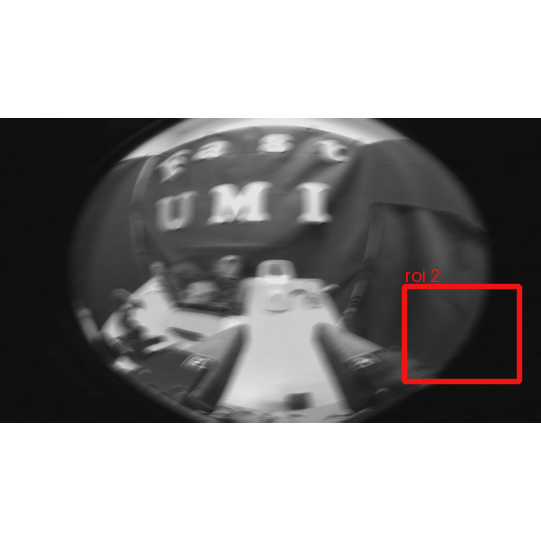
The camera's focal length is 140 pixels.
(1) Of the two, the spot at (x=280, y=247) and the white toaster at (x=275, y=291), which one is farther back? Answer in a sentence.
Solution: Ranking the spot at (x=280, y=247) and the white toaster at (x=275, y=291) by depth, the farther comes out as the spot at (x=280, y=247).
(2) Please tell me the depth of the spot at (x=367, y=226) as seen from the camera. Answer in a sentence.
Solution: Along the camera's viewing axis, the spot at (x=367, y=226) is 27.2 in out.
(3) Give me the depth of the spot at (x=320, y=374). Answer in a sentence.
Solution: The range from the camera to the spot at (x=320, y=374) is 9.8 in.
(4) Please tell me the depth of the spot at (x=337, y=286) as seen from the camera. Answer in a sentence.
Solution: From the look of it, the spot at (x=337, y=286) is 34.6 in from the camera.
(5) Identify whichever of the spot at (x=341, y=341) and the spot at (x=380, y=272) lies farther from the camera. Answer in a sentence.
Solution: Comparing the spot at (x=380, y=272) and the spot at (x=341, y=341), the more distant object is the spot at (x=380, y=272).
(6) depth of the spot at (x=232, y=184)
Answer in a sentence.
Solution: The estimated depth of the spot at (x=232, y=184) from the camera is 27.3 in.
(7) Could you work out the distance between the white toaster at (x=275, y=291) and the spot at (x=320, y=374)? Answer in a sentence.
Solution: The real-world distance between the white toaster at (x=275, y=291) and the spot at (x=320, y=374) is approximately 13.4 in.
